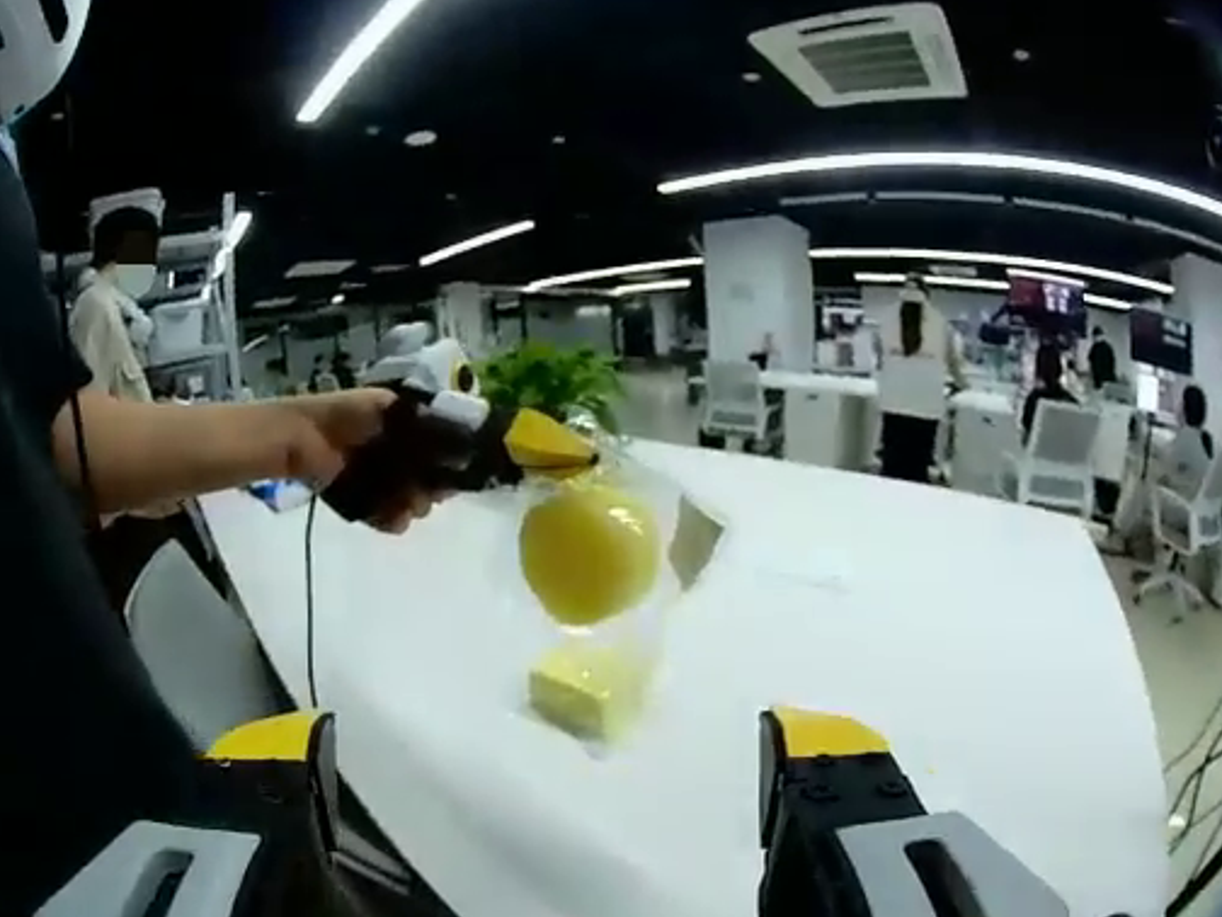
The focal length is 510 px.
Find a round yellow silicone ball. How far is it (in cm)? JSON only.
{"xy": [587, 551], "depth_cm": 26.7}
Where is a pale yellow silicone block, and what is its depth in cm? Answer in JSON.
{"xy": [587, 687], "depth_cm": 40.2}
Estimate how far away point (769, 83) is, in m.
2.19
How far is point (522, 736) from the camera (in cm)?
40.5
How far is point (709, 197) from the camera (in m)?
4.54
